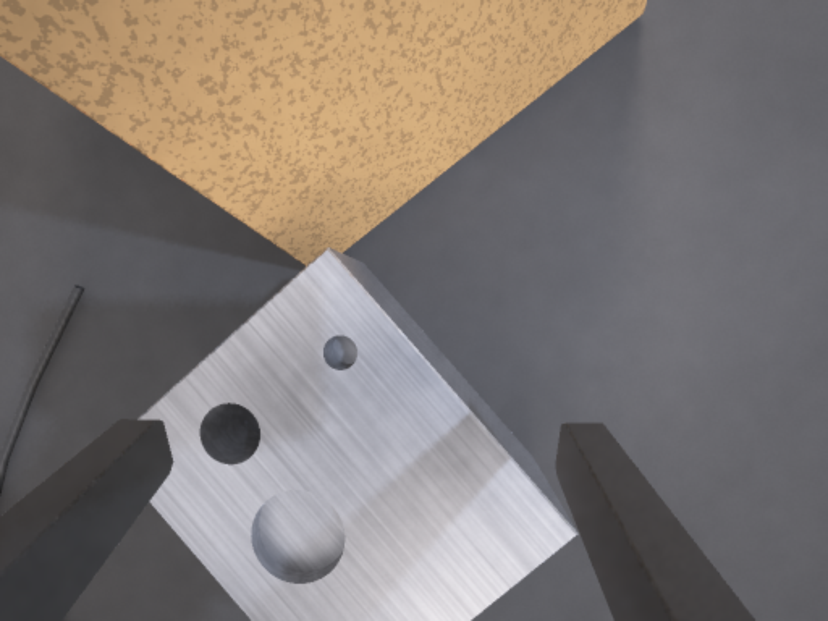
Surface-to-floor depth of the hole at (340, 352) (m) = 0.009
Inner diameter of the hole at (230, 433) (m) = 0.014
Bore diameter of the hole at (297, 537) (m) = 0.022
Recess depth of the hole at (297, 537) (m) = 0.004
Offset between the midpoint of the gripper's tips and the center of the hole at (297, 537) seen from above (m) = 0.035
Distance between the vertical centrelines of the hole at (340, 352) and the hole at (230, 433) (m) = 0.032
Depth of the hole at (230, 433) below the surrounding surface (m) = 0.021
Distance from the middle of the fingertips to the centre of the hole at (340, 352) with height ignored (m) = 0.016
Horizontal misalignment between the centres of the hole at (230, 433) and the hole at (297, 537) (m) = 0.028
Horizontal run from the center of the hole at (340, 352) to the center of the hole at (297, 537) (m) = 0.044
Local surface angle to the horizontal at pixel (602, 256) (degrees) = 0
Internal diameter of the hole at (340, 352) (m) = 0.008
